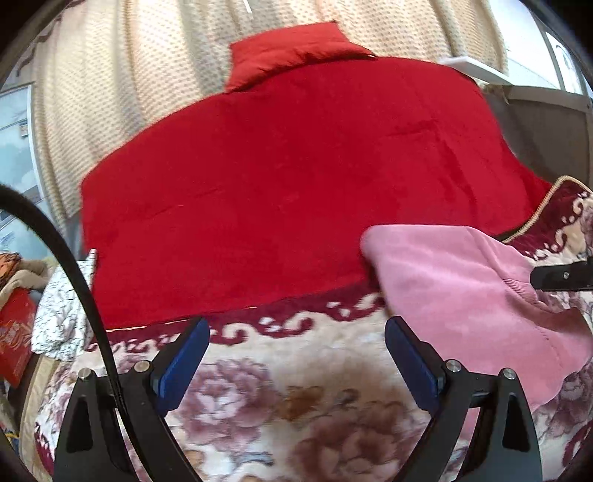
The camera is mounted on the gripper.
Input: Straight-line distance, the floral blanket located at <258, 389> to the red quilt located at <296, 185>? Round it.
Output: 38 cm
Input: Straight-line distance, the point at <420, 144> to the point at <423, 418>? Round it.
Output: 51 cm
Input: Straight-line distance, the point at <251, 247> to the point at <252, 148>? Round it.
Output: 23 cm
